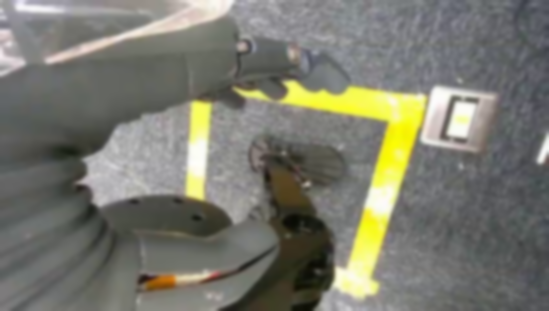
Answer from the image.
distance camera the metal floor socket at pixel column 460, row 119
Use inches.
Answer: 22.4 inches
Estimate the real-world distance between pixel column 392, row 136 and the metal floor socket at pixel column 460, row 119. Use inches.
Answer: 5.4 inches
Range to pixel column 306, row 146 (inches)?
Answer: 27.1 inches
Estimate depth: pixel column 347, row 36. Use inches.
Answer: 23.8 inches
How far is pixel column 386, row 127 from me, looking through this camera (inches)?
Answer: 24.5 inches
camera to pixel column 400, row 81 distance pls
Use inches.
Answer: 23.3 inches
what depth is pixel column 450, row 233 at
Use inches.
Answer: 24.9 inches
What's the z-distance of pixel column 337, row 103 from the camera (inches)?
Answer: 25.3 inches
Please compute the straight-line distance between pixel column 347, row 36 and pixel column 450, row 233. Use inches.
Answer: 19.8 inches
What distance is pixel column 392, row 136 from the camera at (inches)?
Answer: 24.5 inches
